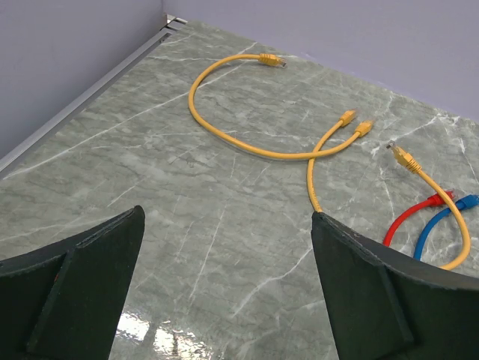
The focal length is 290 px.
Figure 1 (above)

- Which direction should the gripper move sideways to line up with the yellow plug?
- Right
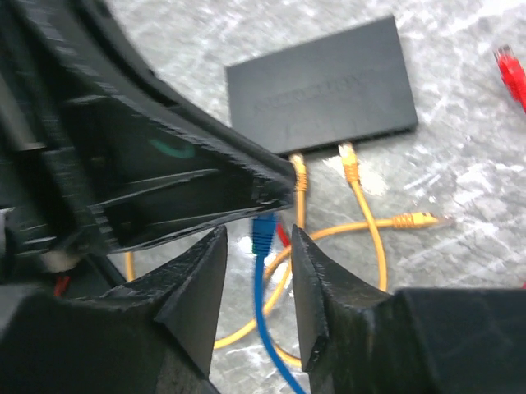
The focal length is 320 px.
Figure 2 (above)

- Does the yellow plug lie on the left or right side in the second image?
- Right
